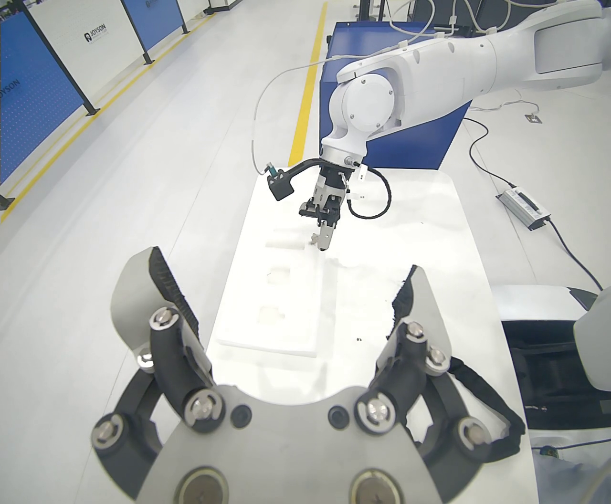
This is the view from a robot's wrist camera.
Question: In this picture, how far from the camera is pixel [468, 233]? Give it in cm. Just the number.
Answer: 56.2

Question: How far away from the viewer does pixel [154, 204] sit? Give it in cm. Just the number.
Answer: 160.5

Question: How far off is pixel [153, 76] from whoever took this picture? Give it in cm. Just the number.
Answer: 295.9

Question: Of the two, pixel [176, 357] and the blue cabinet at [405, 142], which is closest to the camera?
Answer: pixel [176, 357]

